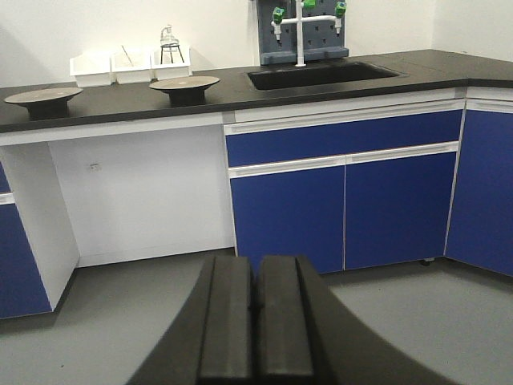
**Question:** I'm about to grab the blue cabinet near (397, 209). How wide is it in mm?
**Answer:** 374

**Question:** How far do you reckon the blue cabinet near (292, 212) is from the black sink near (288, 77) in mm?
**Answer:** 641

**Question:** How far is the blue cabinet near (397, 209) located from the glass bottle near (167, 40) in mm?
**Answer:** 1131

